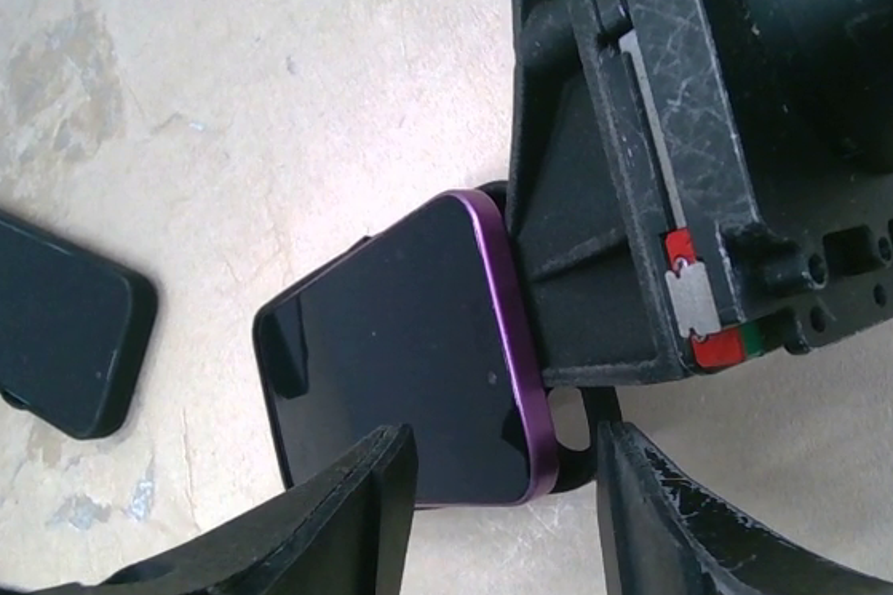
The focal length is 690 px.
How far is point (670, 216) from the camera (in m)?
0.097
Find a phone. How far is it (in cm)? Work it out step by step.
Location: (395, 338)
Edge pixels: (366, 239), (431, 506)
Apparent size = √((431 − 366)² + (506 − 239)²) = 275 px
Actual size ≈ 6.9 cm
Distance = focal length × actual size ÷ apparent size = 690 × 6.9 ÷ 275 = 17.3 cm
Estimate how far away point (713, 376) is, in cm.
20.4
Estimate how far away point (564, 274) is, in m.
0.135
